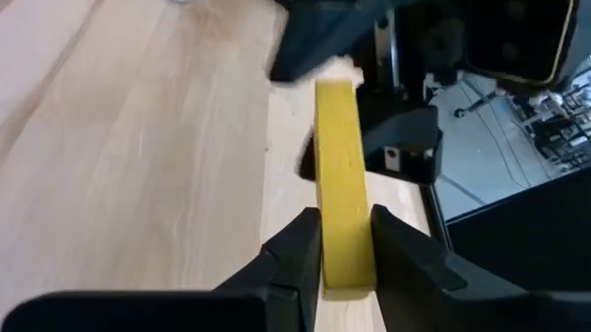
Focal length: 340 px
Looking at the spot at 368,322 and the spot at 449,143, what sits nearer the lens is the spot at 368,322.
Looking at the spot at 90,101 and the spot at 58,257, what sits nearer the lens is the spot at 58,257.
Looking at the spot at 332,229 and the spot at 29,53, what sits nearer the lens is the spot at 332,229.
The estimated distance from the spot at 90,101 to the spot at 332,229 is 10.0 inches.
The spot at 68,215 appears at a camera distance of 8.9 inches.
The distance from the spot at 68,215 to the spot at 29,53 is 5.1 inches.
